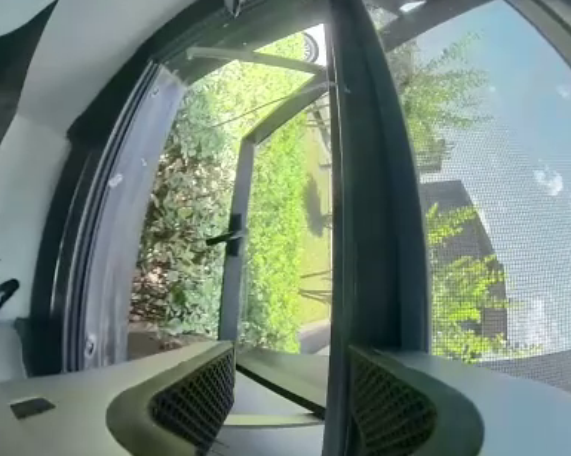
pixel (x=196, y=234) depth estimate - 63 cm
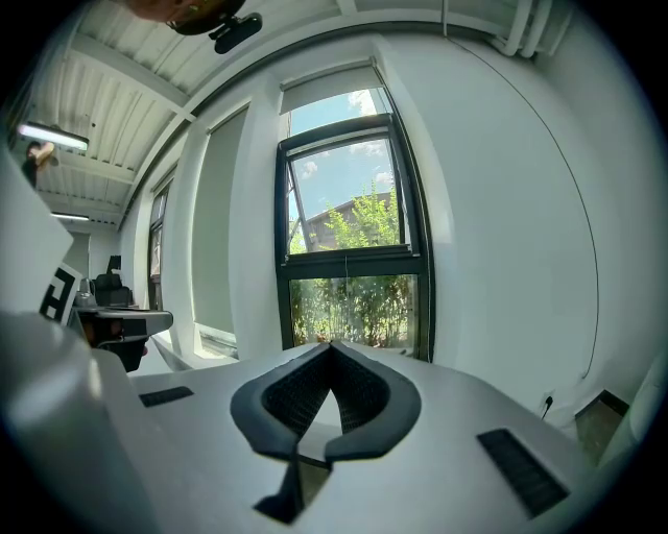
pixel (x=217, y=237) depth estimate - 90 cm
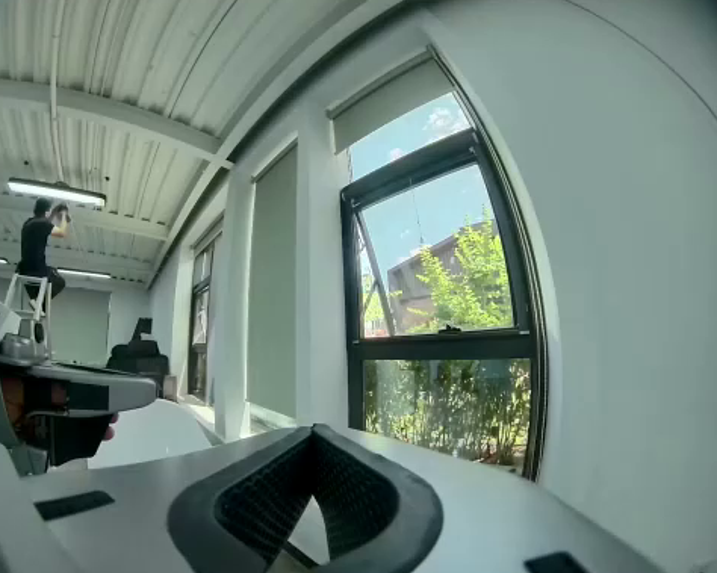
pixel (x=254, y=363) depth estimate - 136 cm
